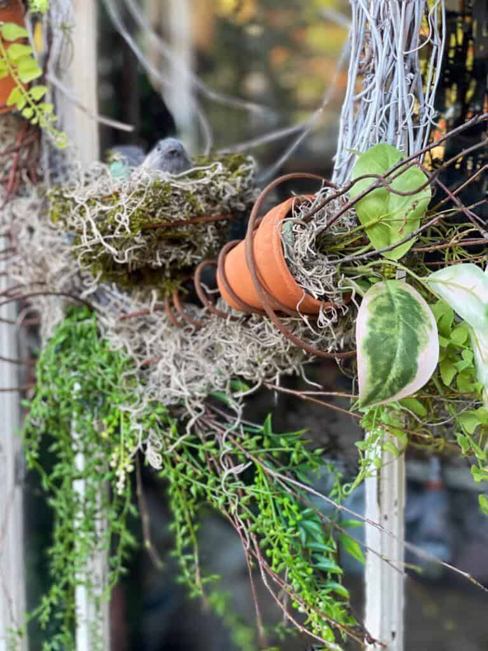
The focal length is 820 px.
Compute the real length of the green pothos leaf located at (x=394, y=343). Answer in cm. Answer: Approx. 7.0cm
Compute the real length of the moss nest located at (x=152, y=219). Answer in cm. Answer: Approx. 13.5cm
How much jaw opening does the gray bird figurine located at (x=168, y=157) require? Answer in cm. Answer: Approx. 3.1cm
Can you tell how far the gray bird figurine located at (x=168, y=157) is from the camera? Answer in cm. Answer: Approx. 58.5cm
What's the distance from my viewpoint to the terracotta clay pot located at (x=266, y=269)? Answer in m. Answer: Approx. 0.498m
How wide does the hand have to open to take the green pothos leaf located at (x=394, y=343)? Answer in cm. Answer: Approx. 4.7cm
